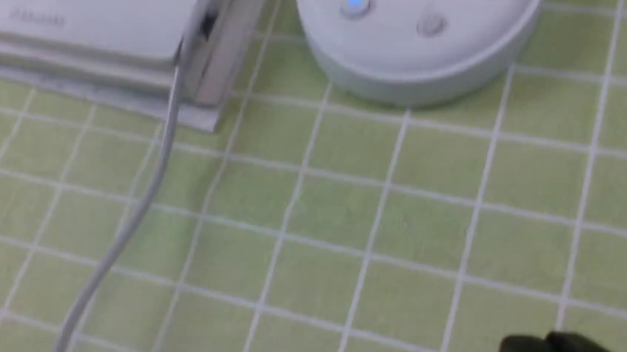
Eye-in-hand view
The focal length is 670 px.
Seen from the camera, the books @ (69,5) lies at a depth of 0.399 meters.
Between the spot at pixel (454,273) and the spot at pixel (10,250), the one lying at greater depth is the spot at pixel (10,250).
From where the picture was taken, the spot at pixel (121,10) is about 0.389 meters away.
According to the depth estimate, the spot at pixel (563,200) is 0.341 meters from the camera.
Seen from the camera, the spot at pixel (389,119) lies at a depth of 0.377 meters.
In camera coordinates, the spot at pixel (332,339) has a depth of 0.334 meters.
